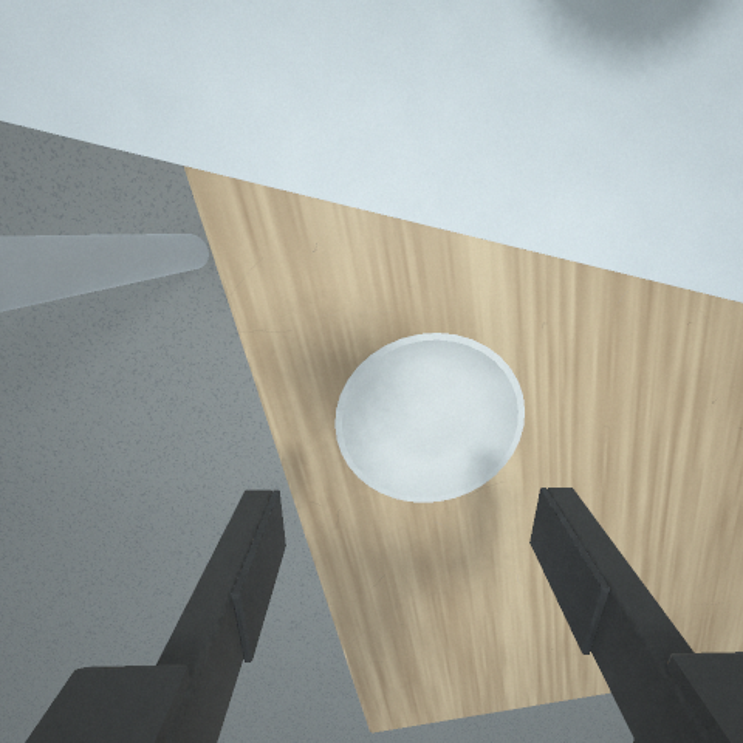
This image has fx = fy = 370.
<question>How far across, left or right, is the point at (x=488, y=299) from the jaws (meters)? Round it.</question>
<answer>0.04 meters to the right</answer>
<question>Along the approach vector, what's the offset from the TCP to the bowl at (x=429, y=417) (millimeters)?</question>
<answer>about 66 millimeters</answer>
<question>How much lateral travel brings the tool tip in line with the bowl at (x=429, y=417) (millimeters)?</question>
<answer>14 millimeters to the right</answer>
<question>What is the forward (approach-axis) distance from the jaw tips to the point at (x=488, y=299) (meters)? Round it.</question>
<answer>about 0.07 meters</answer>
